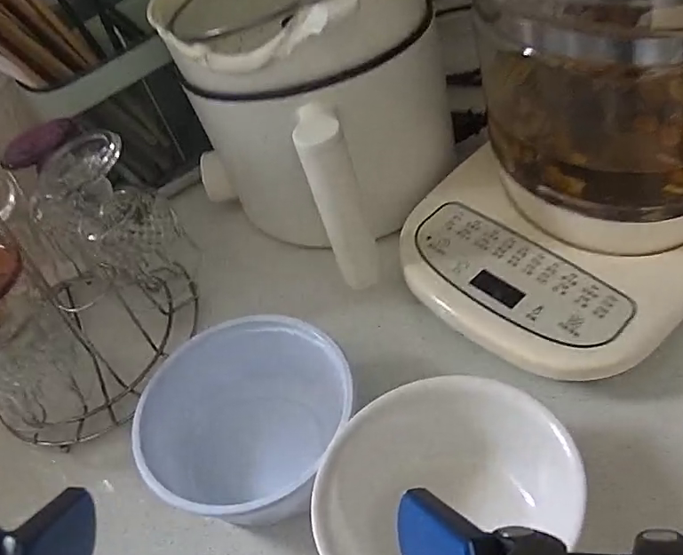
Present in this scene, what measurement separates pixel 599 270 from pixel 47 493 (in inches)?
13.89

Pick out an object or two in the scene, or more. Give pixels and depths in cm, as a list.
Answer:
- cooker panel [520,289]: 34.8 cm
- white bowl [449,477]: 31.7 cm
- tall plastic bowl [241,415]: 37.1 cm

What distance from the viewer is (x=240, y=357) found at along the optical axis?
36.3 cm

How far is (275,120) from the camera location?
36.8cm

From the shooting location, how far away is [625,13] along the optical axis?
25.4cm

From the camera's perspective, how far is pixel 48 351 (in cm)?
34.1

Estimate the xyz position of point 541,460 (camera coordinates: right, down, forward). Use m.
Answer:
(0.094, 0.082, 0.286)

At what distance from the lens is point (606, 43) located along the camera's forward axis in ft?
0.878

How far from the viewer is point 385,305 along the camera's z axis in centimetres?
40.8

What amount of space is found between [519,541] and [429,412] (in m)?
0.218

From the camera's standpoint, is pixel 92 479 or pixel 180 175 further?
pixel 180 175

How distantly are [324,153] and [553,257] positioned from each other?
141 mm

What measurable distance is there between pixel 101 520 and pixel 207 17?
0.981ft

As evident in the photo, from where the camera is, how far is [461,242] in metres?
0.381

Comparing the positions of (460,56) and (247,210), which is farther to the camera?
(460,56)

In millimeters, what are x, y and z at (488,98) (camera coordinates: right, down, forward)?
(85, -102, 361)

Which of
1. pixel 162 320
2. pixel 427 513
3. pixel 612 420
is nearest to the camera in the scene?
pixel 427 513

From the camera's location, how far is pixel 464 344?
375mm
